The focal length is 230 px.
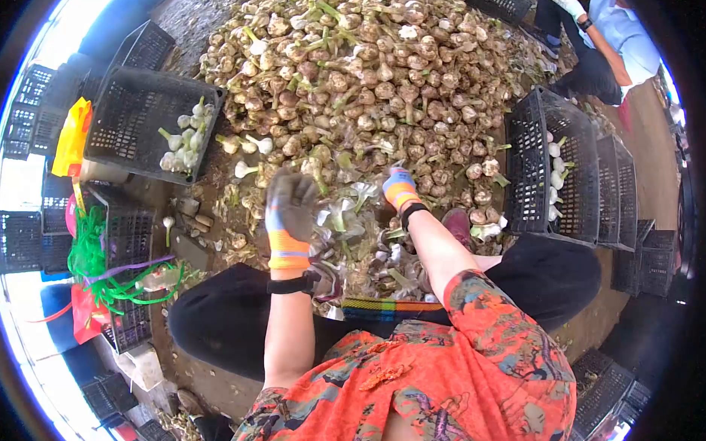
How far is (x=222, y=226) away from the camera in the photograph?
0.681 m

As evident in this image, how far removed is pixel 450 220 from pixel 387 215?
185 millimetres

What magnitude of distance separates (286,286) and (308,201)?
155mm

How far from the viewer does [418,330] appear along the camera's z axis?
34.6cm

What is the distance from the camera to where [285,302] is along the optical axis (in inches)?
12.50

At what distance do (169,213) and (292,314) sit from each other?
73.8 centimetres

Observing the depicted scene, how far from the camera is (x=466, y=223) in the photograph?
0.614 metres

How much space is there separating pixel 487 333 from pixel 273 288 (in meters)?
0.303

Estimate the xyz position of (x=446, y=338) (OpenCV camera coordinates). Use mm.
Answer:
(117, 145, 242)

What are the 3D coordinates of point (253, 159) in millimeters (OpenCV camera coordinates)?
(-324, -199, 692)

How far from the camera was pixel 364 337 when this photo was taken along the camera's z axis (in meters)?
0.361

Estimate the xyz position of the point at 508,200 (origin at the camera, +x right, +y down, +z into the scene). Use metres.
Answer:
(0.512, -0.063, 0.633)

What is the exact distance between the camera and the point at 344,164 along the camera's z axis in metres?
0.634

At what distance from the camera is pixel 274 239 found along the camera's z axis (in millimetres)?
333

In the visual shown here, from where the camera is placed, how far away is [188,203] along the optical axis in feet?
2.285

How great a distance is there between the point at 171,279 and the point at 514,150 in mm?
1264

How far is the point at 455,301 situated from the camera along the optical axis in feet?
0.878
